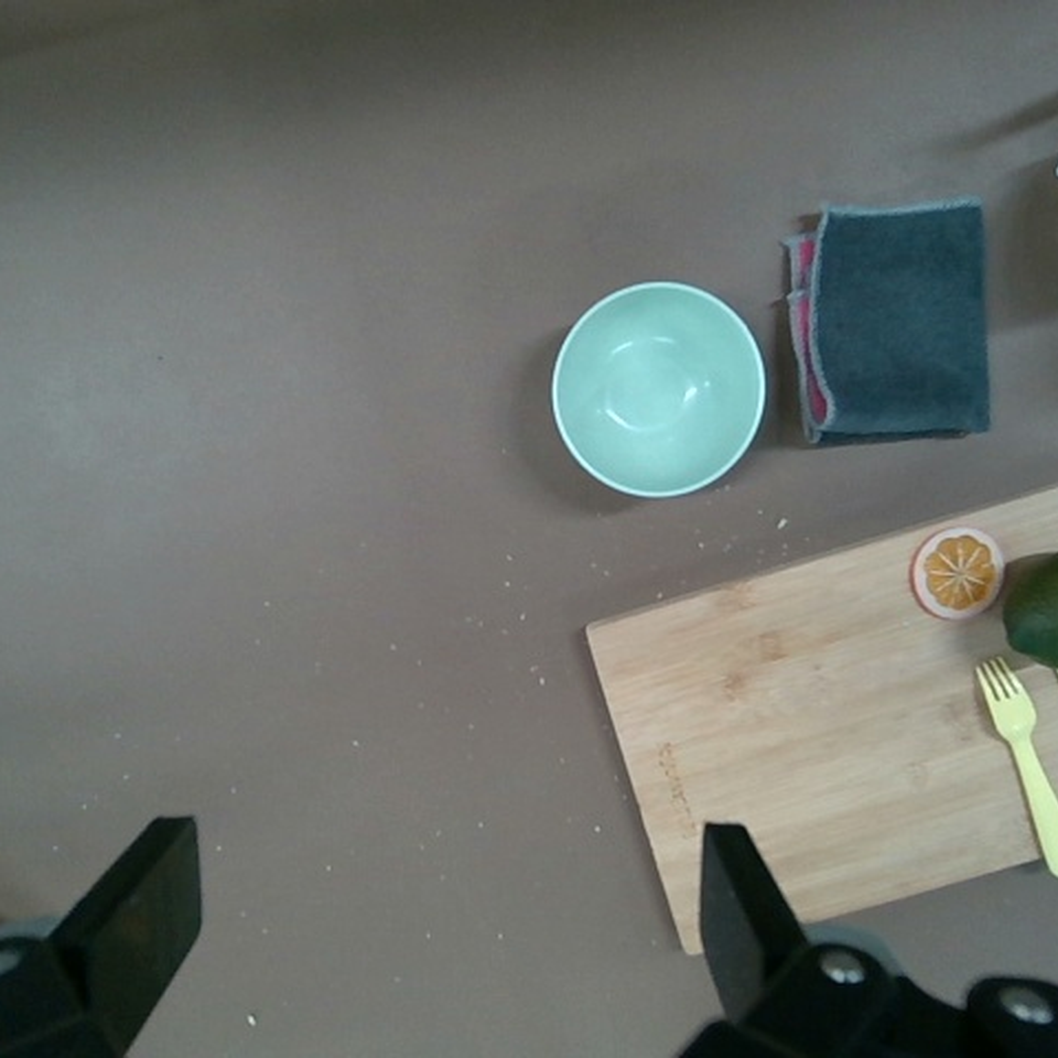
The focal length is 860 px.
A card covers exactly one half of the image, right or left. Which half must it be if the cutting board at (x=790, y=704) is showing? left
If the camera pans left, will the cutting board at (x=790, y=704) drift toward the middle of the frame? no
